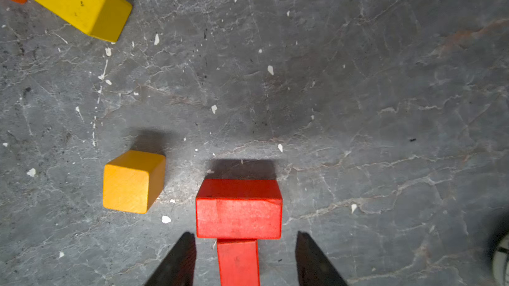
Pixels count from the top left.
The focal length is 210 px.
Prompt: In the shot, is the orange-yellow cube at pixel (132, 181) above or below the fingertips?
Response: Above.

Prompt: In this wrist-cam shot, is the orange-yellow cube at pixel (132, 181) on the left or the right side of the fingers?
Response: Left.

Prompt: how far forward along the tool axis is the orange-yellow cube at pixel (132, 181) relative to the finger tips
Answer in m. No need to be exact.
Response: 0.04 meters.

